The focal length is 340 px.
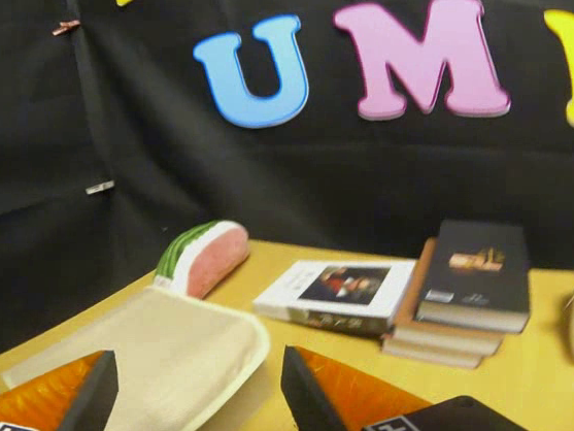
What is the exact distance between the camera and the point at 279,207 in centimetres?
94.0

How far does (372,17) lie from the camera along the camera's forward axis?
0.63 m

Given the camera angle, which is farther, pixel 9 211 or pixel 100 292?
pixel 100 292

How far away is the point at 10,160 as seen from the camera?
0.83m

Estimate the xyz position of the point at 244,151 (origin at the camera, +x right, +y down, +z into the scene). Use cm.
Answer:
(-11.5, -21.0, 94.0)

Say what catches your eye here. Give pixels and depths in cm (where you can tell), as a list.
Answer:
- white book [337,293]: 56.4 cm
- wooden table [522,383]
- cream tray [172,368]
- toy watermelon slice [203,256]: 67.7 cm

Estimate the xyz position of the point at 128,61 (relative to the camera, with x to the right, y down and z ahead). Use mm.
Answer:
(-502, -609, 939)

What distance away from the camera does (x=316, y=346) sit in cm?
51.5

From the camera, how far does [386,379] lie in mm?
421

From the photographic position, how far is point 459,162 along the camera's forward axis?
0.69 meters

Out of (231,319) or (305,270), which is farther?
(305,270)

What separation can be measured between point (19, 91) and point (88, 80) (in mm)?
286

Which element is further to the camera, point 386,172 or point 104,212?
point 104,212

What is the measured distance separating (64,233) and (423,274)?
1.11 meters

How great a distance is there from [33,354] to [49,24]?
4.526 ft

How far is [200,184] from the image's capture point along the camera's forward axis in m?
1.01

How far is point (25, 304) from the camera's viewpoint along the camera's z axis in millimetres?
848

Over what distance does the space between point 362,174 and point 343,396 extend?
0.75m
